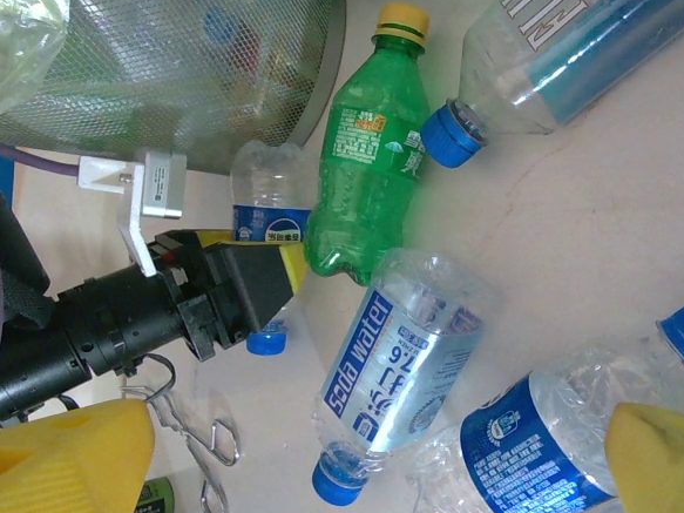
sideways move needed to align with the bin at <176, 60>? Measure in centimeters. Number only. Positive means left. +11.8
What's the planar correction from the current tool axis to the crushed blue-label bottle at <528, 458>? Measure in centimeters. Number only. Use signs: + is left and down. (-5.8, +7.7)
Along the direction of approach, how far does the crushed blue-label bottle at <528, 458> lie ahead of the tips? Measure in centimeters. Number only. 5.6
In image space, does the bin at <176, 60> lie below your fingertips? no
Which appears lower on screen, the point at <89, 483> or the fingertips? the point at <89, 483>
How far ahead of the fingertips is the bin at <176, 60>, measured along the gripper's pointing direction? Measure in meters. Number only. 0.220
